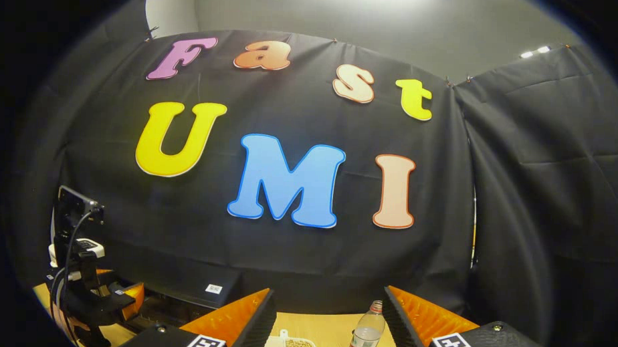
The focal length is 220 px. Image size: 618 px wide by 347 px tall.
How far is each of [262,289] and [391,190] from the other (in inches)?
21.21

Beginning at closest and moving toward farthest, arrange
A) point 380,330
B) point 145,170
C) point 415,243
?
point 380,330 → point 145,170 → point 415,243

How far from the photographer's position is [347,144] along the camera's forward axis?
0.675 meters

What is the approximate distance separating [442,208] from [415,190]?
0.156 metres

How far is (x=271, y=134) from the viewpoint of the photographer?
0.629 m

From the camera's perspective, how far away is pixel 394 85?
816 mm

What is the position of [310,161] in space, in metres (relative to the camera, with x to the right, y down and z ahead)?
(0.003, -0.040, 0.628)

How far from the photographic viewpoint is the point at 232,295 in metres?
0.341

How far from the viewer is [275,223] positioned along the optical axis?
0.569 meters

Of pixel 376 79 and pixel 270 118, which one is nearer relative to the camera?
pixel 270 118

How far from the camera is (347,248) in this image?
591 mm

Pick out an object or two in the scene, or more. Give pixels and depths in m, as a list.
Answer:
- oven [192,292]: 0.275 m
- bottle [366,338]: 0.273 m

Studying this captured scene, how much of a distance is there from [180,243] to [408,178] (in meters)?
0.774

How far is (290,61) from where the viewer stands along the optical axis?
732 millimetres

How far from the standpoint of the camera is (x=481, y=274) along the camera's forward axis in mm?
539

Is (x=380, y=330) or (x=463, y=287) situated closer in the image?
(x=380, y=330)

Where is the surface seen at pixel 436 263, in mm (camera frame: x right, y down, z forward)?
(476, 367, 628)

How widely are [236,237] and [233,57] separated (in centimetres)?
74.9
